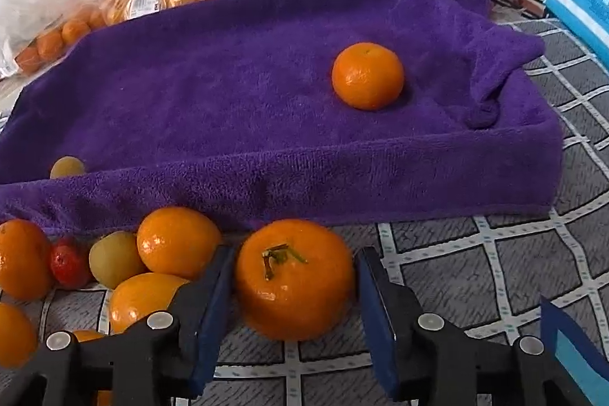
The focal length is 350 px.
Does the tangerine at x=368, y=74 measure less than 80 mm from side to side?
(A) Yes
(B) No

(A) Yes

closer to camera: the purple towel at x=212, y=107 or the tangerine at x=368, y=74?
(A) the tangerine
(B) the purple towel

(A) the tangerine

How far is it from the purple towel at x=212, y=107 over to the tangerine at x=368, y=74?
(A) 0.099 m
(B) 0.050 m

(A) 0.099 m

